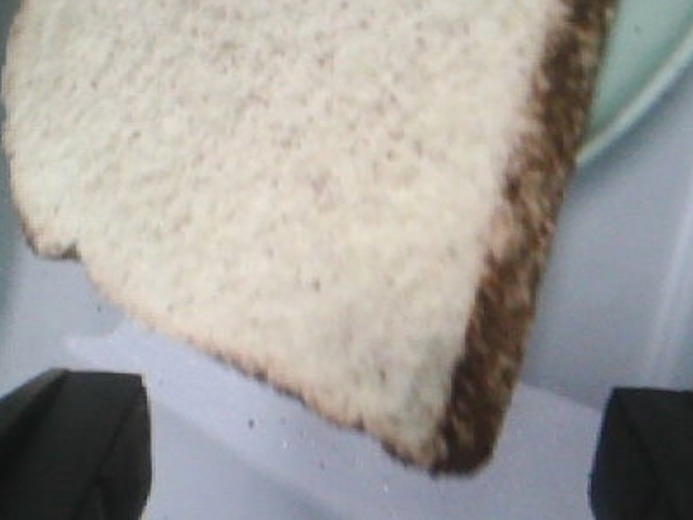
Query: Work out which of the surface at 614,18 and the surface at 177,270 is closer to the camera.
Result: In this photo, of the surface at 614,18 and the surface at 177,270, the one closer to the camera is the surface at 614,18.
Query: Relative to the camera, is the surface at 18,349 nearer than the surface at 432,240? Return a boolean.
Result: False
Query: Tell me which of the surface at 683,189 and the surface at 230,429 sits nearer to the lens.
Result: Of the two, the surface at 683,189 and the surface at 230,429, the one nearest the camera is the surface at 683,189.
Query: Can you estimate how far the surface at 432,240 is from the surface at 683,189 in mm?
Result: The estimated distance from the surface at 432,240 to the surface at 683,189 is 50 mm.
Query: depth from camera for the surface at 308,401
Use mm.
Result: Along the camera's viewing axis, the surface at 308,401 is 158 mm out.
Query: The surface at 230,429 to the surface at 308,401, how far in mm?
Result: A string stretched from the surface at 230,429 to the surface at 308,401 would measure 78 mm.
Query: Find the distance between the surface at 177,270 and the surface at 18,349. Use mm.
Result: Measured in 3D, the distance from the surface at 177,270 to the surface at 18,349 is 124 mm.
